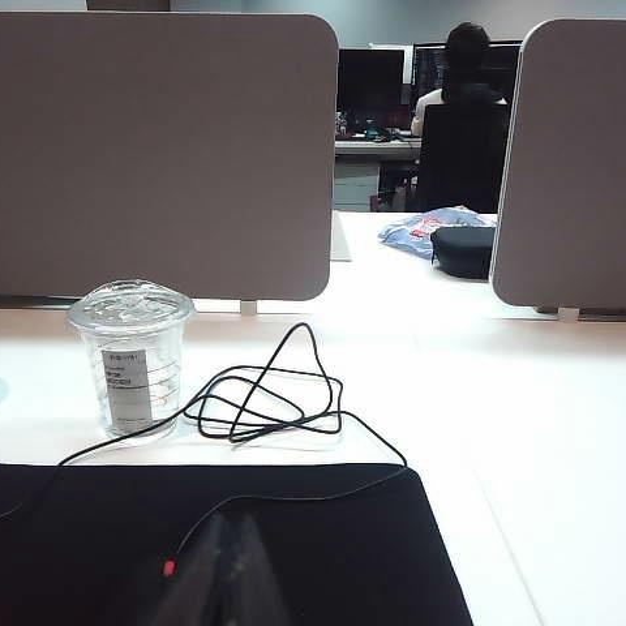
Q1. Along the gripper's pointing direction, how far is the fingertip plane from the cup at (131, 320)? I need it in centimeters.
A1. 30.5 cm

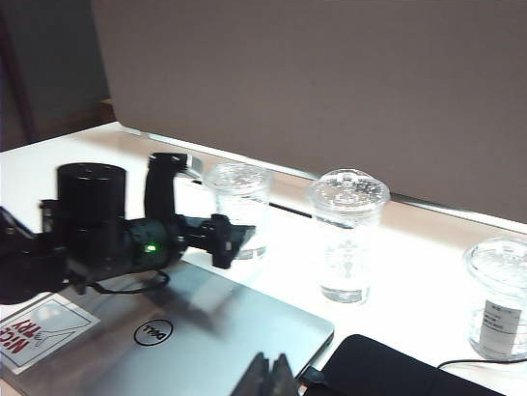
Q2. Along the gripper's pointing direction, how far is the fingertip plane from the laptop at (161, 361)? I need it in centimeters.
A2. 22.8 cm

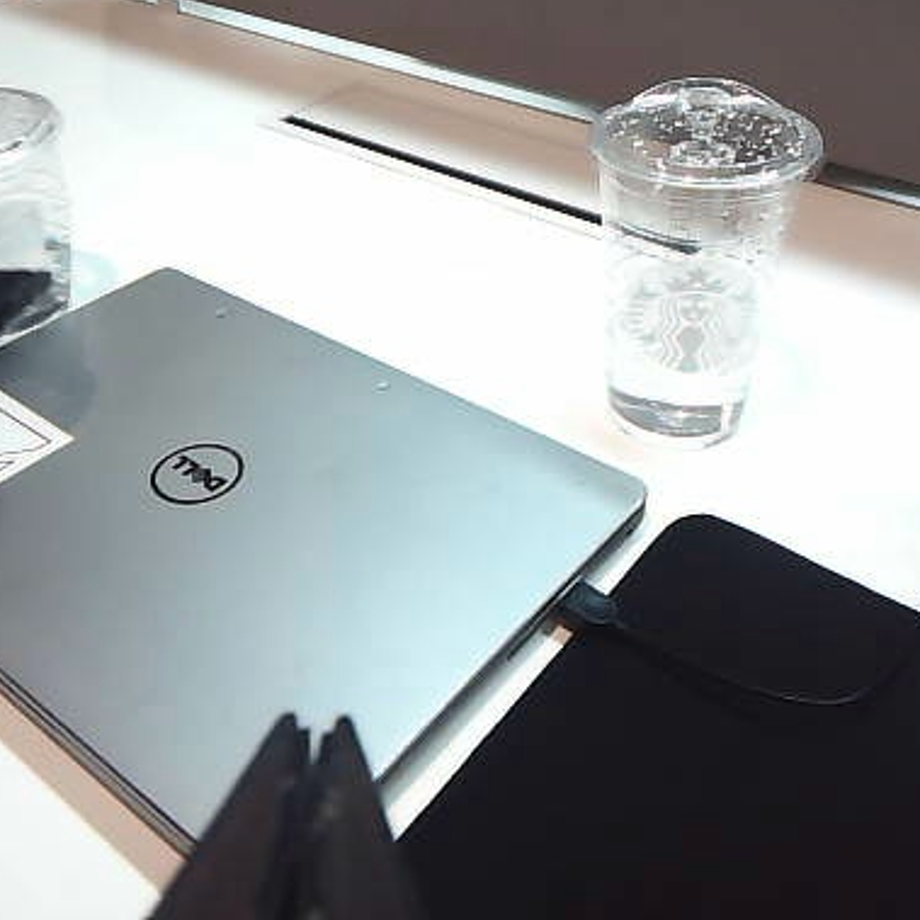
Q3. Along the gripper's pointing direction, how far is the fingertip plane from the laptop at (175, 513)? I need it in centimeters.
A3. 29.7 cm

